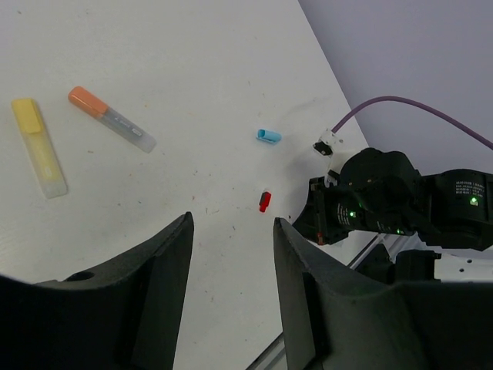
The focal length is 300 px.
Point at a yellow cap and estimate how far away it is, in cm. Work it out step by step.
Pixel: (28, 117)
Endpoints: (21, 98), (34, 132)
Span in the image = sqrt((34 - 21)^2 + (132 - 98)^2) = 36 px
Actual span: about 4.2 cm
Distance from the camera = focal length * actual span / span in the image = 300 * 4.2 / 36 = 35.0 cm
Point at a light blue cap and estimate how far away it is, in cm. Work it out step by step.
Pixel: (268, 136)
Endpoints: (256, 133), (280, 139)
Span in the image = sqrt((280 - 256)^2 + (139 - 133)^2) = 25 px
Actual span: about 4.5 cm
Distance from the camera = focal length * actual span / span in the image = 300 * 4.5 / 25 = 54.0 cm
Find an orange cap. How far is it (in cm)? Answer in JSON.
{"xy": [88, 102], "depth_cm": 37.7}
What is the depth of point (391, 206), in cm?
34.2
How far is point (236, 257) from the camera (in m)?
0.46
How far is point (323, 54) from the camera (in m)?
0.74
